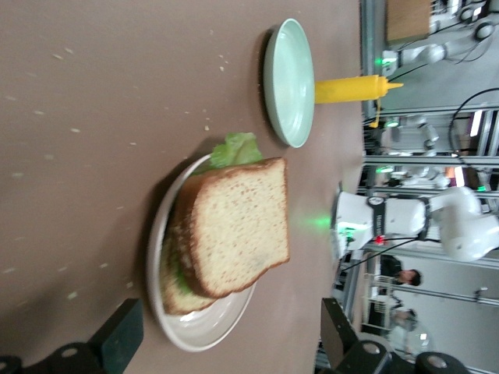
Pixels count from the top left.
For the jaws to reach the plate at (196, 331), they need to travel 1.8 in to the left, 3.7 in down and 5.2 in forward.
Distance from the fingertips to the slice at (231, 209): 4.4 in.
